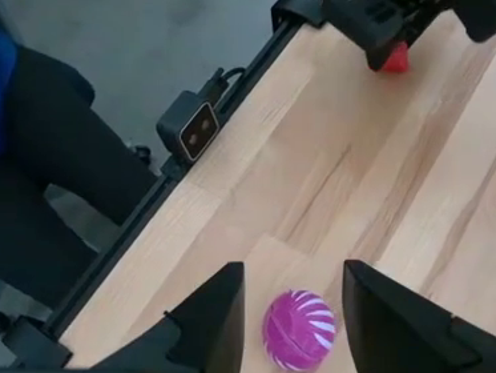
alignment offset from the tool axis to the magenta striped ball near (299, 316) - 24 millimetres right / 118 millimetres down
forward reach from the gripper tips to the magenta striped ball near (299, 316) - 150 millimetres
